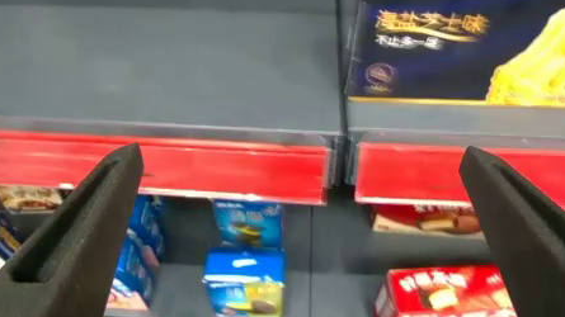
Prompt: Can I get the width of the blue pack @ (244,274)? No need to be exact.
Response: Approximately 9 centimeters.

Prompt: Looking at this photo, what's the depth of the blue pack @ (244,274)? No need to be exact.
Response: Approximately 46 centimeters.

